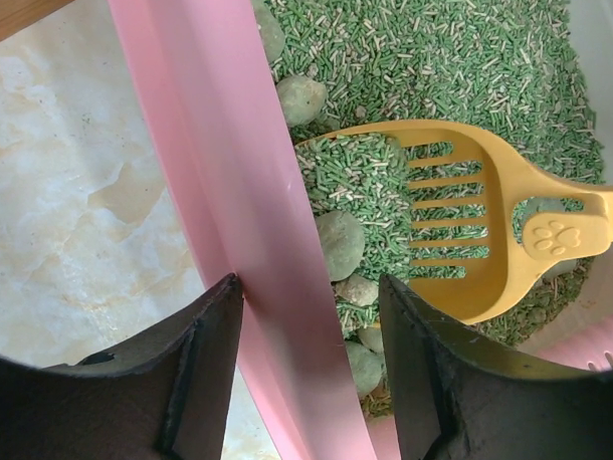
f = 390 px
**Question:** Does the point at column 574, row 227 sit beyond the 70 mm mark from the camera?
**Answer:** yes

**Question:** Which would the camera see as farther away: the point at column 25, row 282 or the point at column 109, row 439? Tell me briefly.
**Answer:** Probably the point at column 25, row 282.

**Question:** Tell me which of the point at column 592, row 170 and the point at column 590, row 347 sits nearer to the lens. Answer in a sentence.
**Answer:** The closer one is the point at column 590, row 347.

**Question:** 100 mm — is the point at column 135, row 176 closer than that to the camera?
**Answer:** no

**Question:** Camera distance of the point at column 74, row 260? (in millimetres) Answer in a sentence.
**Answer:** It's roughly 218 mm from the lens.

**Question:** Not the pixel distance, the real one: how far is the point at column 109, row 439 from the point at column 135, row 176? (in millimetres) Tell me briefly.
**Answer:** Around 185 mm.

